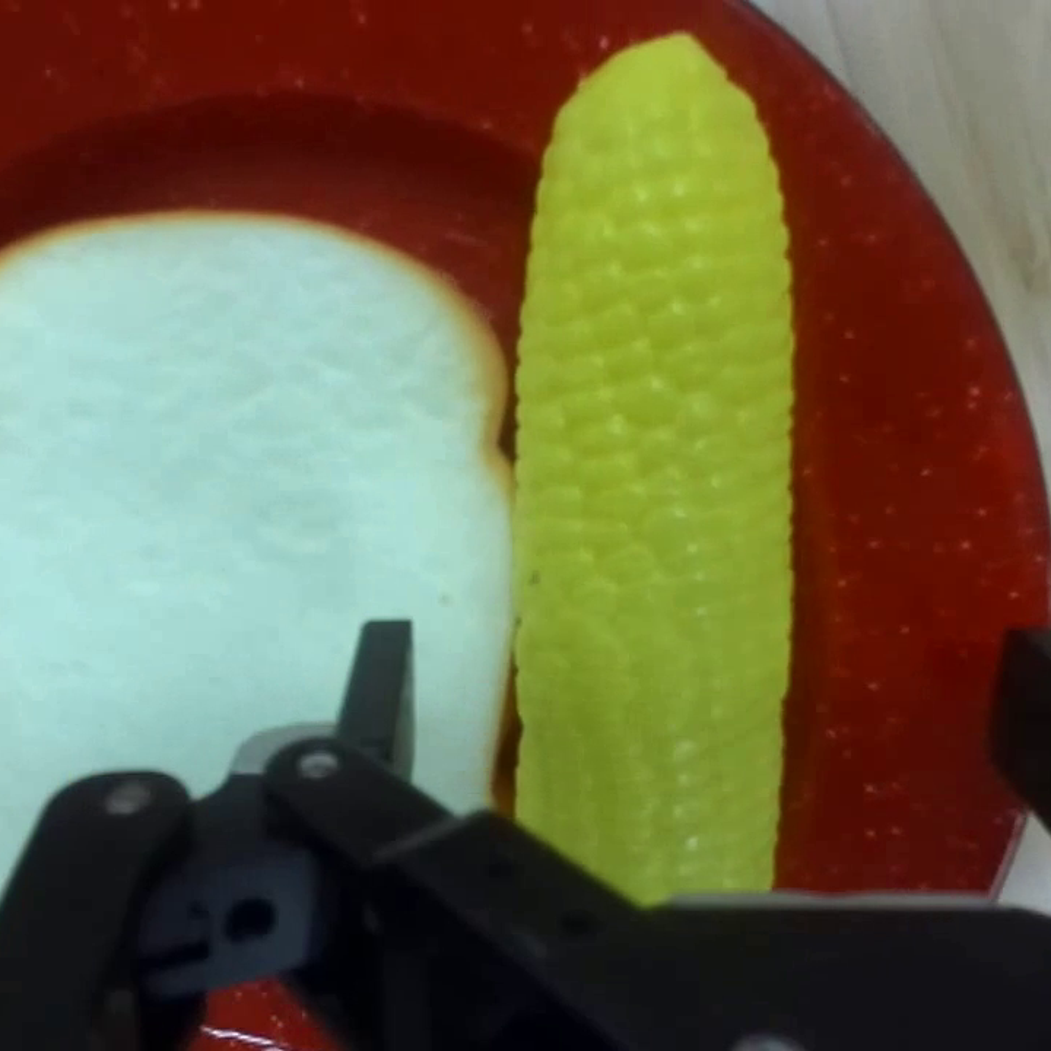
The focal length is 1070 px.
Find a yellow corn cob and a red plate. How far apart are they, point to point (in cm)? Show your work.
Yellow corn cob: pixel (656, 482), depth ≈ 14.1 cm
Red plate: pixel (920, 467), depth ≈ 16.0 cm
Gap in the image plane ≈ 4.2 cm
Depth gap = 16.0 − 14.1 = 1.9 cm
Straight-line distance = √(gap in the image plane² + depth gap²) = √(4.2² + 1.9²) = 4.6 cm
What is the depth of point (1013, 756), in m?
0.156
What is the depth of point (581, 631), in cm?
14.8
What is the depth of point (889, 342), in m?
0.156
